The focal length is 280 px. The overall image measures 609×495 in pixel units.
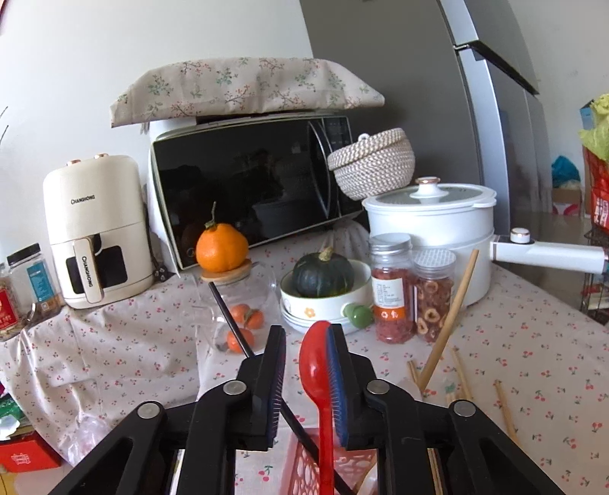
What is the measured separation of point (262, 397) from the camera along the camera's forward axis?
0.204 ft

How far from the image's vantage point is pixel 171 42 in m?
0.63

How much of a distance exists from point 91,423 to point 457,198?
2.529 feet

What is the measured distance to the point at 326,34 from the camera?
0.77 m

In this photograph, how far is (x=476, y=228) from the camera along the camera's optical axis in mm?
354

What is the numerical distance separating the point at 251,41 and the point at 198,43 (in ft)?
0.62

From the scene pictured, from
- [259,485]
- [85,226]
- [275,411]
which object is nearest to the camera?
[275,411]

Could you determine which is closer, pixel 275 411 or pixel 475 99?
pixel 275 411

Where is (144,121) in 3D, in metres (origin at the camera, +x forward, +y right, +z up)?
(0.360, -0.258, 0.214)

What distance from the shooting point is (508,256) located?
0.36 meters

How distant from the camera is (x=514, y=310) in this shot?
361 mm

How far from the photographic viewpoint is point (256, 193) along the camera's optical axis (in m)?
0.55

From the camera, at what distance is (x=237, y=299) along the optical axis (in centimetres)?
41.9

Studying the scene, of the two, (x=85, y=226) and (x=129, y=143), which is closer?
(x=85, y=226)

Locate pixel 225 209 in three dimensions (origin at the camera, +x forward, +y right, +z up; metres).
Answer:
(0.517, -0.154, 0.089)

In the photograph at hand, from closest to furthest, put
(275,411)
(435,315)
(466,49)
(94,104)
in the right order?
(275,411)
(435,315)
(466,49)
(94,104)

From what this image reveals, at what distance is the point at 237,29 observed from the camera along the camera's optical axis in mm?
718

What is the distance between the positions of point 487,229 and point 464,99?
37.3 cm

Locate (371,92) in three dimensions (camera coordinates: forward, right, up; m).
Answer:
(0.577, 0.153, 0.385)

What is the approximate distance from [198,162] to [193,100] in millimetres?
114

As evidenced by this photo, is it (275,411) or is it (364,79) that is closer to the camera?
(275,411)

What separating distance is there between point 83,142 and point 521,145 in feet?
4.02

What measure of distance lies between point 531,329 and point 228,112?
0.62 meters
